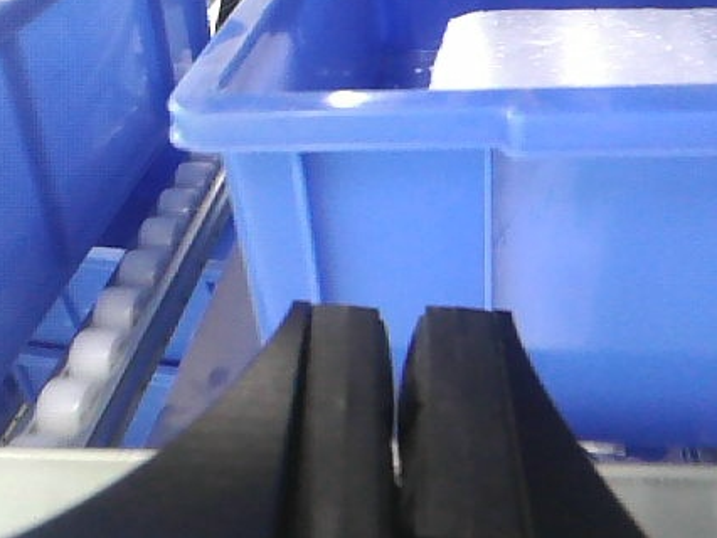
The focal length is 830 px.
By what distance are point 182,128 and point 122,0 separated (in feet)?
0.972

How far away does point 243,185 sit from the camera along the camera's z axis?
0.307 m

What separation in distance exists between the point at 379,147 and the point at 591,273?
10.1cm

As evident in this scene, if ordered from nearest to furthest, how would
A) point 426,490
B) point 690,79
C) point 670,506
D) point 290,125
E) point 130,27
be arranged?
point 426,490
point 290,125
point 670,506
point 690,79
point 130,27

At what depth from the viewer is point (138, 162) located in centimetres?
58.4

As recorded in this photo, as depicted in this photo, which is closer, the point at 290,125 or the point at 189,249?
the point at 290,125

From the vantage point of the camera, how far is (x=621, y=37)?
0.527 m

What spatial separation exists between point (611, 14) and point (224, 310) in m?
0.333

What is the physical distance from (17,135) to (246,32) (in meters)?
0.153

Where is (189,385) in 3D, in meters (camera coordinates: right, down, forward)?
(-0.090, 0.062, 0.456)

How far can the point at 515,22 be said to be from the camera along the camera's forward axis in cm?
56.8

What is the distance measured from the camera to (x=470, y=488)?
0.084 metres

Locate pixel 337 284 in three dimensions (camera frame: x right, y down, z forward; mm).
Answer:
(-8, 6, 338)

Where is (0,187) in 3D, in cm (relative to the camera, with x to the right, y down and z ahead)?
(-17.5, -4.0, 41.1)

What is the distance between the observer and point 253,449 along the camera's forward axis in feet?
0.278

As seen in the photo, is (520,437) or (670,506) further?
(670,506)

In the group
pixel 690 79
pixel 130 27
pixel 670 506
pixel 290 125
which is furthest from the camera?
pixel 130 27

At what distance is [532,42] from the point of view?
535 mm

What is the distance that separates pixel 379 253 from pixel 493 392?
226mm

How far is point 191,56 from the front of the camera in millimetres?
659

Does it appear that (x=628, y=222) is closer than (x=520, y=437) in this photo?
No

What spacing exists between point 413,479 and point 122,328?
401mm

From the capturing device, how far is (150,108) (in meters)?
0.597
